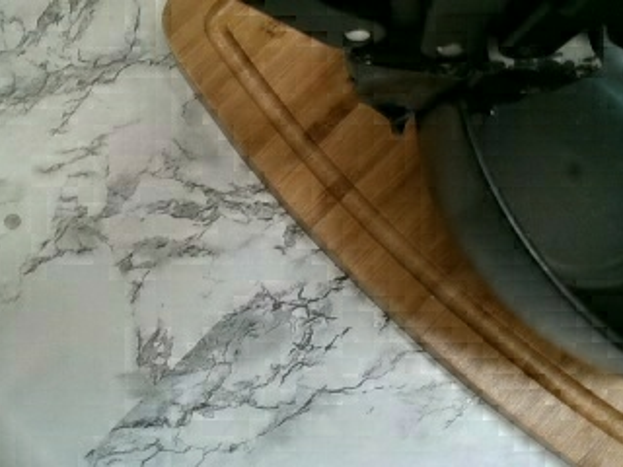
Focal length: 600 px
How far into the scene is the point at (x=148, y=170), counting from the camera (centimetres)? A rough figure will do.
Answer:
Looks like 25 cm.
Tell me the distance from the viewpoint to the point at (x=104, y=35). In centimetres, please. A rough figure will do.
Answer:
Roughly 26 cm.
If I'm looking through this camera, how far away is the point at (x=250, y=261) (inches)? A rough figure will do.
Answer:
It's 10 in away.
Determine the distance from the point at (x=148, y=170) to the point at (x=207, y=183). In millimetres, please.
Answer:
Estimated: 25 mm.
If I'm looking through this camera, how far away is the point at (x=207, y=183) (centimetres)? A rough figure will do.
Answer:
Around 25 cm.
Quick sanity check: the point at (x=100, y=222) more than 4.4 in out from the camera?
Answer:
Yep.
